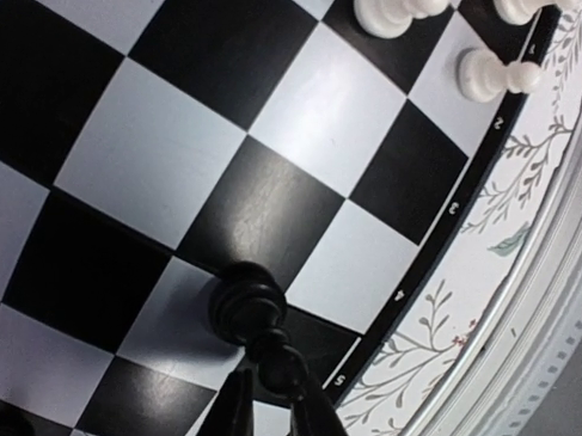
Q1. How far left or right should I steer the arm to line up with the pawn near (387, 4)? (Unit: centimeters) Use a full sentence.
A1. The TCP must translate sideways to align with the pawn near (387, 4), by 2.6cm to the right.

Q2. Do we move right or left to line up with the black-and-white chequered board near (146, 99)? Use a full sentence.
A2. In the photo, the black-and-white chequered board near (146, 99) is found to the left of the gripper.

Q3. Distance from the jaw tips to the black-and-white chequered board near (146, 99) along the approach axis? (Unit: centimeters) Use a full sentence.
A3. For the fingertips to be even with the black-and-white chequered board near (146, 99), the arm must advance 1.9cm.

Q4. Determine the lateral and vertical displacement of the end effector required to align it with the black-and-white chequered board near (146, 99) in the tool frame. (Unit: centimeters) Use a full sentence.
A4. To line the gripper up with the black-and-white chequered board near (146, 99) in its own frame, it should move 2.7cm to the left and 6.7cm up.

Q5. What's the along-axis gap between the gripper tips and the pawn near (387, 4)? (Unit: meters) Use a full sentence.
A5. The forward distance from the fingertips along the tool axis to the pawn near (387, 4) is 0.033m.

